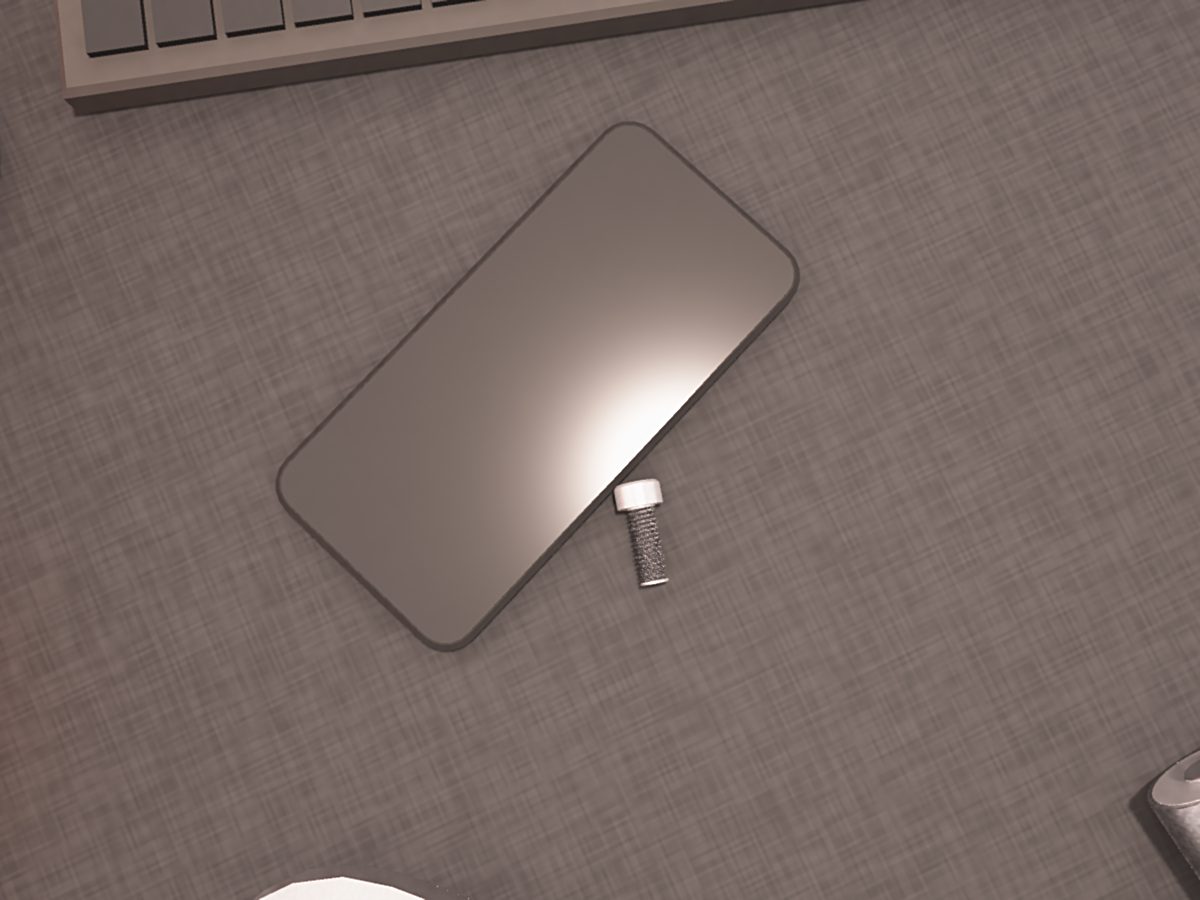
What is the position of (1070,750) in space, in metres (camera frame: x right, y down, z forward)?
(0.126, 0.080, 0.310)

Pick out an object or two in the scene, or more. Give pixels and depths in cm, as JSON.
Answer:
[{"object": "phone", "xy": [537, 384], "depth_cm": 31.4}]

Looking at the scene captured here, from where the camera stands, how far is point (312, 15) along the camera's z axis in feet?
1.043

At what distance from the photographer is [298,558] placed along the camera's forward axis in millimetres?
317

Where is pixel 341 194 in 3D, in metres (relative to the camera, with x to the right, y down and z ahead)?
(-0.073, -0.072, 0.329)

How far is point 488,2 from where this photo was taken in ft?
1.054

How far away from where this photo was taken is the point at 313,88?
0.333 metres

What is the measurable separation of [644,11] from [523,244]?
0.241 feet

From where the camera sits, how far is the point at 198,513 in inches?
12.55

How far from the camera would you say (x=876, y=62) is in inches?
13.13

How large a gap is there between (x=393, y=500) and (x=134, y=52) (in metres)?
0.143

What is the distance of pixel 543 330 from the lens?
0.316 meters

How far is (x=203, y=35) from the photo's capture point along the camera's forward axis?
1.041 feet

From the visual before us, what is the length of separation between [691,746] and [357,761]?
8.9 cm

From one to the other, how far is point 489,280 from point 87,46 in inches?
4.99
